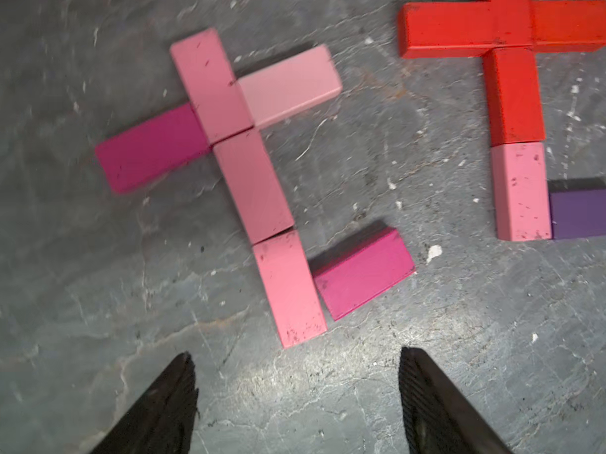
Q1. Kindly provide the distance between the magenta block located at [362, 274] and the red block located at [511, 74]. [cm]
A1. roughly 15.9 cm

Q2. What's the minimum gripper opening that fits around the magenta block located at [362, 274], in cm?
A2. I'd put it at 2.9 cm.

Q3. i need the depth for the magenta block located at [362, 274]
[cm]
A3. 20.4 cm.

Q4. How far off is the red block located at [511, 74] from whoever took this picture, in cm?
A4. I'd say 22.1 cm.

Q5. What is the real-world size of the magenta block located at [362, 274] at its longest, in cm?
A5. Roughly 6.0 cm at its longest.

